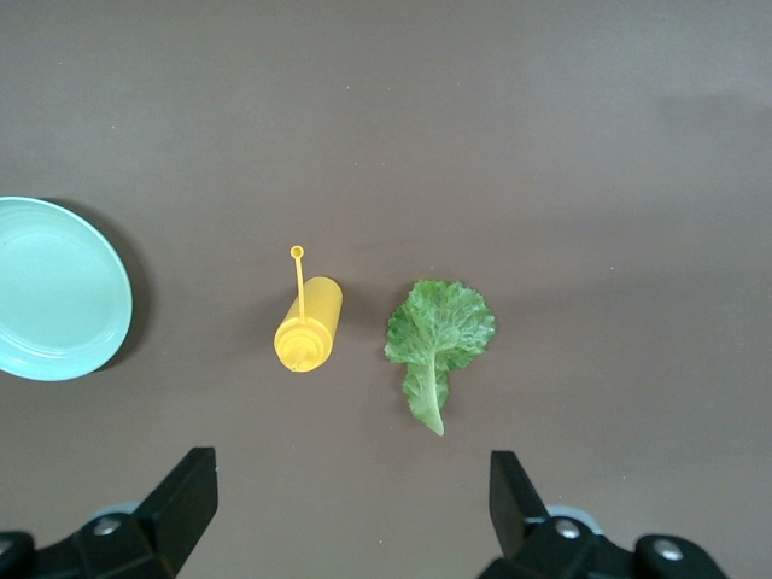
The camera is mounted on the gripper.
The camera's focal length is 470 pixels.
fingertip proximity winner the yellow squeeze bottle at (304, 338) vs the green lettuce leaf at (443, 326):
the yellow squeeze bottle
